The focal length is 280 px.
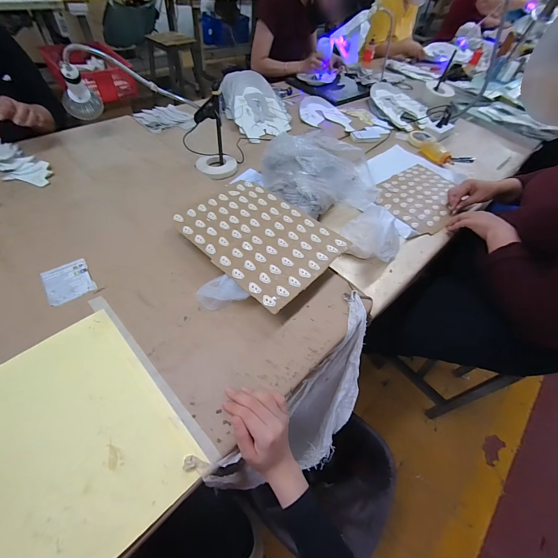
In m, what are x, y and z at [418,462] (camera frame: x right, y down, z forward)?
(0.501, 0.661, 1.011)

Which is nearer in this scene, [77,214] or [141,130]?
[77,214]

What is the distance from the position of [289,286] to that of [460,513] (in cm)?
105.9

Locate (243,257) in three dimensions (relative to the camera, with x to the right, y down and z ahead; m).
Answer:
(-0.066, -0.040, 0.522)

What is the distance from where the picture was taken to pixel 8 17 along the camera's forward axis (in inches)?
60.07

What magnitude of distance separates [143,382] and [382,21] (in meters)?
1.88

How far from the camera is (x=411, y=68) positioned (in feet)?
4.80

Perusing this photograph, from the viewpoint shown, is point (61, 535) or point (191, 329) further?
point (191, 329)

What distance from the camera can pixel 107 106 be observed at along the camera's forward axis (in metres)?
1.62

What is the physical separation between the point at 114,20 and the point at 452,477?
2983mm

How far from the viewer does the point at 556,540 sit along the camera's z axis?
0.91 meters

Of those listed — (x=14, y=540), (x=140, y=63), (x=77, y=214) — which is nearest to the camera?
(x=14, y=540)

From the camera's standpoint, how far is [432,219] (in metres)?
0.76

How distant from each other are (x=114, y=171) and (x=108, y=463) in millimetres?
648

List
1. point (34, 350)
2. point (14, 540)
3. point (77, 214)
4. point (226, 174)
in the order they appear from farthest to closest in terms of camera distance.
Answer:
1. point (226, 174)
2. point (77, 214)
3. point (34, 350)
4. point (14, 540)

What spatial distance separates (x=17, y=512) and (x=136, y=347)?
211mm

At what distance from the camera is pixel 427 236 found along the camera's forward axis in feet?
2.36

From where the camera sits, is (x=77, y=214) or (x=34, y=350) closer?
(x=34, y=350)

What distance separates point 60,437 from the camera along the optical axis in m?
0.36

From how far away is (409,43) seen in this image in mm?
1554

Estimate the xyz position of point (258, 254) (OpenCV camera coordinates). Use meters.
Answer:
(-0.038, -0.047, 0.531)

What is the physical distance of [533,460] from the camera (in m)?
1.04

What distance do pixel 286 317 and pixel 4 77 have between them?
3.099 ft
